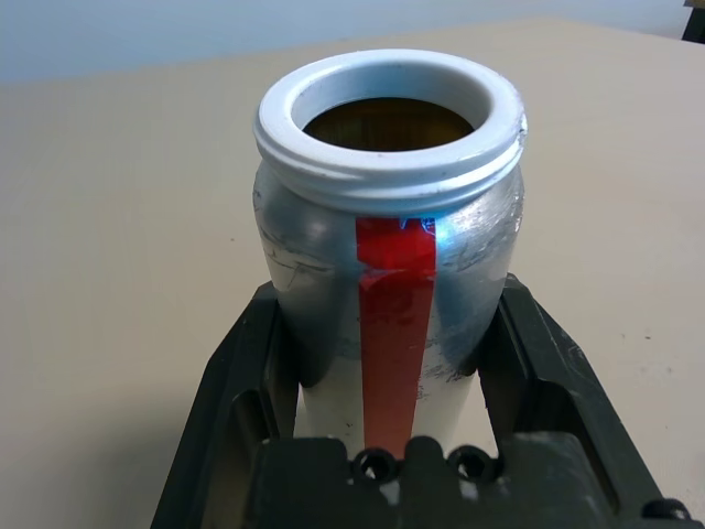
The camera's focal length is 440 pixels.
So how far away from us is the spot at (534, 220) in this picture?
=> 31 cm
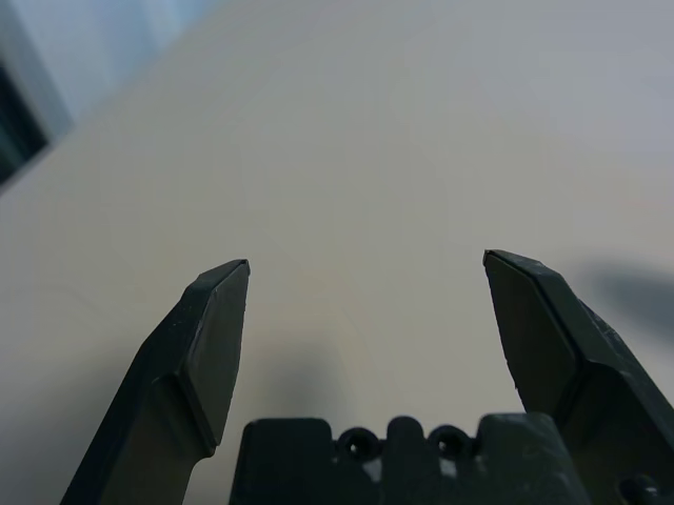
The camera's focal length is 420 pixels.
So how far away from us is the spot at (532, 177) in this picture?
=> 32 cm
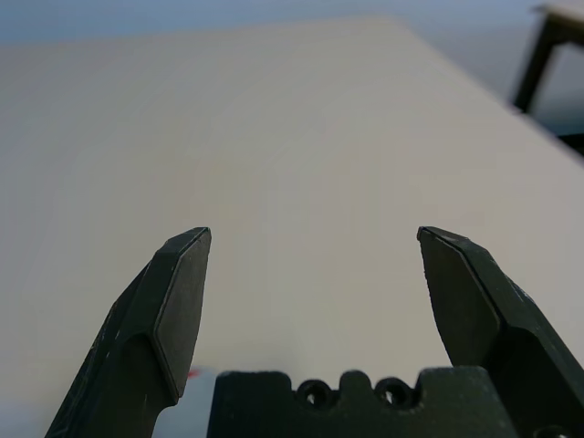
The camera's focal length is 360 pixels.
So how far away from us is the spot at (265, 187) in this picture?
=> 37 cm
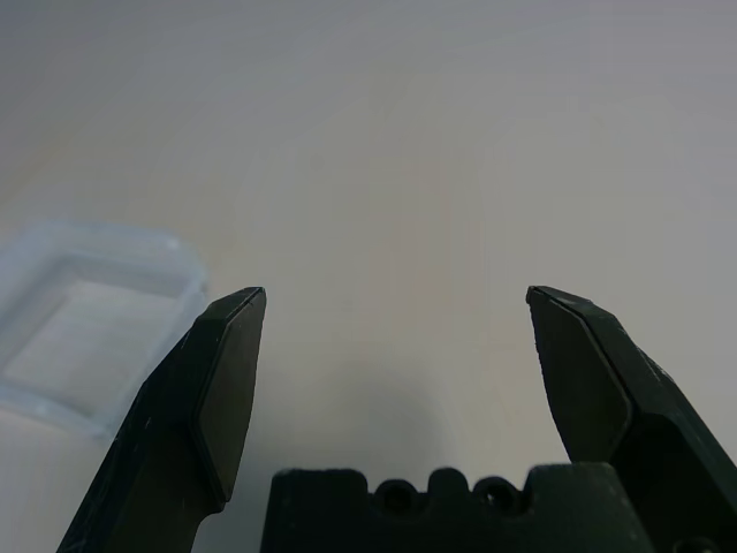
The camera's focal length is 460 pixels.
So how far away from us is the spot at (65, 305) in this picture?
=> 27 cm
